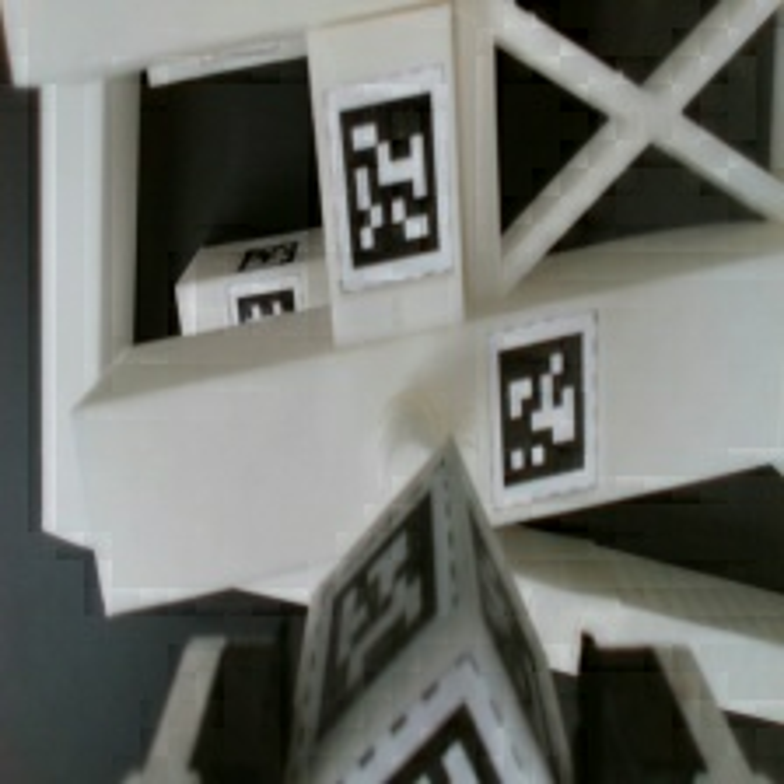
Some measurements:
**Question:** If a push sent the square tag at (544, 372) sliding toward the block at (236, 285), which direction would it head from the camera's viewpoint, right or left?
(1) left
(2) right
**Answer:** 1

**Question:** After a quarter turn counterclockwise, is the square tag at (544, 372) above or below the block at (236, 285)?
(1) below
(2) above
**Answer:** 2

